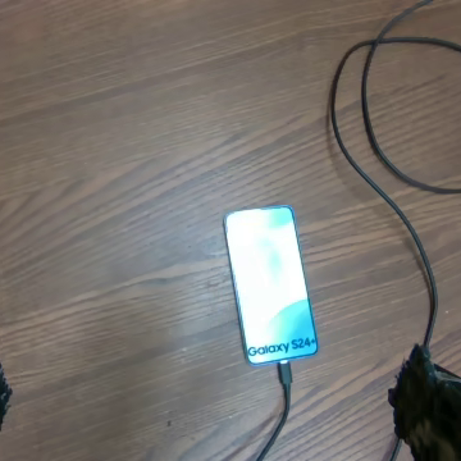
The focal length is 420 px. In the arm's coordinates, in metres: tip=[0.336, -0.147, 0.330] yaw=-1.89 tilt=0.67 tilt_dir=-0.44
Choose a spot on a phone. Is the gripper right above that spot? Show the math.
Phone: pixel (269, 284)
Going straight down, the gripper lands at: (173, 332)
Gap right in the picture: about 0.098 m
Gap up in the picture: about 0.049 m
Picture right, in the arm's axes = (cos(yaw), sin(yaw)) = (cos(-1.89), sin(-1.89)) = (-0.314, -0.949)
Picture up, in the arm's axes = (-sin(yaw), cos(yaw)) = (0.949, -0.314)
Move = gap right * picture right + gap up * picture up = 0.098 * (-0.314, -0.949) + 0.049 * (0.949, -0.314) = (0.016, -0.108) m
New position = tip + move = (0.336, -0.147) + (0.016, -0.108) = (0.352, -0.255) m
Distance to move = sqrt(0.016^2 + (-0.108)^2) = 0.109 m
Lined up (within 0.02 m)? 0.109 >= 0.02, so no
